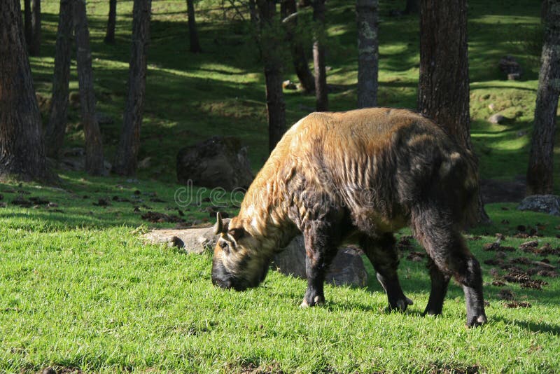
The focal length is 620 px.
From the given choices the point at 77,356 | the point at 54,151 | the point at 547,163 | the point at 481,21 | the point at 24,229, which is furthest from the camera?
the point at 481,21

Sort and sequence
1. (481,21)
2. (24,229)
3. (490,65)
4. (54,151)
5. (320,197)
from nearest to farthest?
(320,197) < (24,229) < (54,151) < (490,65) < (481,21)

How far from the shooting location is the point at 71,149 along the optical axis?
1072 inches

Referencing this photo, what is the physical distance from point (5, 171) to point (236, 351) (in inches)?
477

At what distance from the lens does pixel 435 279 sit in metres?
7.62

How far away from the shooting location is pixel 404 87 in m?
38.2

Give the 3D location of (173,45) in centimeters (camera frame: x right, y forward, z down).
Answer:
(-841, 4881, -1111)

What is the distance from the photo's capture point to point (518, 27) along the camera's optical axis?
4388cm

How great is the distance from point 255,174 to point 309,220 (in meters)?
18.0

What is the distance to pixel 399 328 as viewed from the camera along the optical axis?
699 centimetres

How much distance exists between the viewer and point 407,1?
54.2 meters

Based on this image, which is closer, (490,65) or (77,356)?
(77,356)

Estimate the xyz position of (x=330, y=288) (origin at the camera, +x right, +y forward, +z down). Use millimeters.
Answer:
(785, 9586, 1575)

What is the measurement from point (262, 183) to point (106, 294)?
242cm

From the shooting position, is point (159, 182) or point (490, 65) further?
point (490, 65)

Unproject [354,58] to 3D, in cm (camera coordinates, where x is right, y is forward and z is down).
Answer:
(535, 4453, -923)

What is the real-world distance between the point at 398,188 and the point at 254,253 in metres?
2.24

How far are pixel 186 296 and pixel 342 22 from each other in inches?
1758

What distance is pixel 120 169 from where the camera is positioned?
24250 millimetres

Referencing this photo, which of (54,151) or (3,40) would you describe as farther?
(54,151)

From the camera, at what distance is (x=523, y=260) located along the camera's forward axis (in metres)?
12.6

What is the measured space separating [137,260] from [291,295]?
8.00ft

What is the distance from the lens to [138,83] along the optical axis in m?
24.1
